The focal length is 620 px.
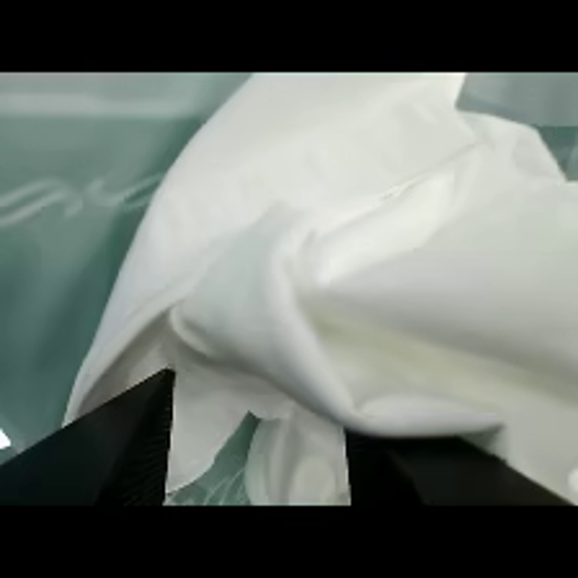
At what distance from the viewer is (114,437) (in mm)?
86

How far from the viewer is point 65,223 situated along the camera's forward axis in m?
0.155

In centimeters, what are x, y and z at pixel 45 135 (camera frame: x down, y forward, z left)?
(-3.8, 14.4, 5.2)

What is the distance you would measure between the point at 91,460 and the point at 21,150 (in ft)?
0.292

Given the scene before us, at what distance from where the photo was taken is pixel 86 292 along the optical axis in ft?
0.546

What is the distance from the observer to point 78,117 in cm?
14.9

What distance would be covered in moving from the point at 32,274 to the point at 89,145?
0.035 metres

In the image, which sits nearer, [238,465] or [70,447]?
[70,447]

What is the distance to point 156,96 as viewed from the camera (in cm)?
16.3

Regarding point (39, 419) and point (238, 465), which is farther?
point (238, 465)

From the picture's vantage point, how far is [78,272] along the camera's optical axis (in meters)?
0.162

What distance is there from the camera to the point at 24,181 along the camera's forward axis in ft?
0.471

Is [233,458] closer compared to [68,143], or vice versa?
[68,143]

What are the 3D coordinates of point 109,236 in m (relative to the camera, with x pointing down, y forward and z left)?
(-0.017, 0.166, 0.043)

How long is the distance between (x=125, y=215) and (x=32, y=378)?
0.162 ft

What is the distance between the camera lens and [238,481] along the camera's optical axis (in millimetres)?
241

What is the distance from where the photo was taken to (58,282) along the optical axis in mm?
159

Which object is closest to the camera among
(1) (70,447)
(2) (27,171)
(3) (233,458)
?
(1) (70,447)

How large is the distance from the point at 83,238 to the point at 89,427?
82mm

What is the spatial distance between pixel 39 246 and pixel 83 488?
0.094 m

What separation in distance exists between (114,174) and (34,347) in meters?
0.049

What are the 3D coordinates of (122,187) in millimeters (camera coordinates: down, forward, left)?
(-30, 164, 39)

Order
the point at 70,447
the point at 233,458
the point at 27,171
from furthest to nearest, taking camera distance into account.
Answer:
the point at 233,458 → the point at 27,171 → the point at 70,447
